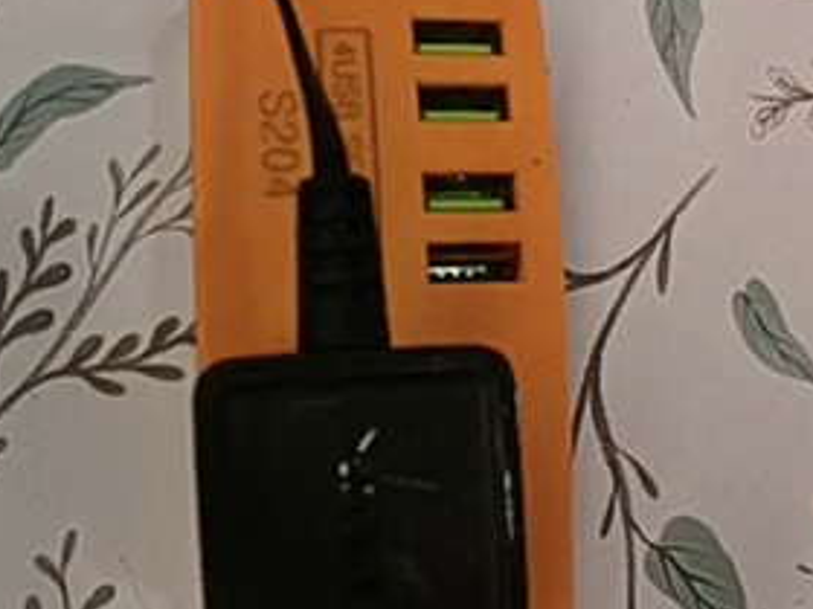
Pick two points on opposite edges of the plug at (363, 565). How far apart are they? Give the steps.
Actual span ~ 2.5 cm
Endpoints: (204, 574), (523, 558)
Span in the image = sqrt((523 - 204)**2 + (574 - 558)**2) = 319 px
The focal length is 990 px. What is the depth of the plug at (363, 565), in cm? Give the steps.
Depth = focal length * actual span / span in the image = 990 * 2.5 / 319 = 7.8 cm
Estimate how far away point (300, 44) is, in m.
0.12
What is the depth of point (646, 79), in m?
0.16
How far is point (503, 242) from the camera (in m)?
0.13
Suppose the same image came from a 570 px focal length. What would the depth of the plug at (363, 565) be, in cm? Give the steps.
Depth = focal length * actual span / span in the image = 570 * 2.5 / 319 = 4.5 cm
